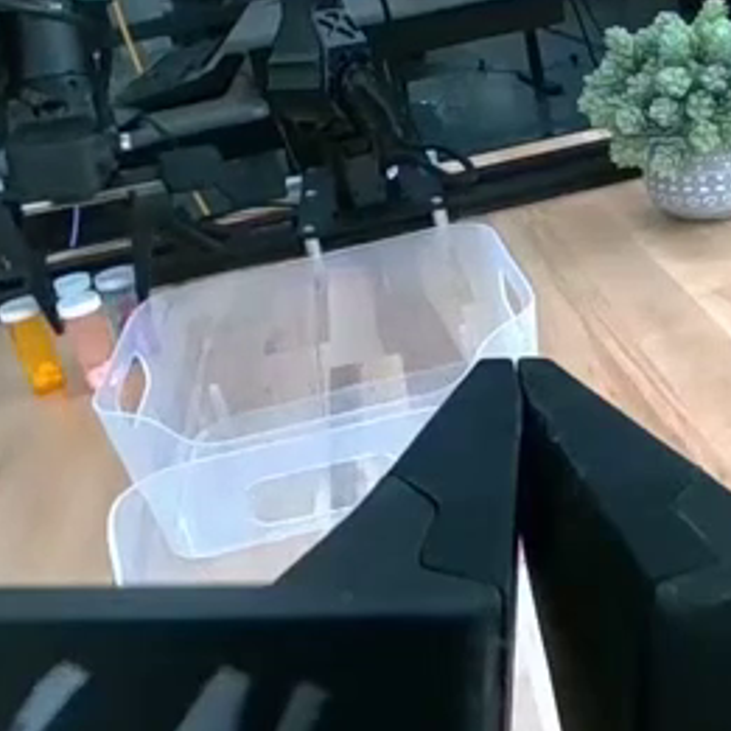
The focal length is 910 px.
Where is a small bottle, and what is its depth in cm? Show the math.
Location: (18, 312)
Edges: (14, 301), (55, 390)
Span in the image = √((55 - 14)² + (390 - 301)²) = 98 px
Actual span ≈ 6.2 cm
Distance = focal length × actual span / span in the image = 910 × 6.2 / 98 = 57.6 cm
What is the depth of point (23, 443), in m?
0.520
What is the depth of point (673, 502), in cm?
6.9
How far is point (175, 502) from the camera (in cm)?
36.8
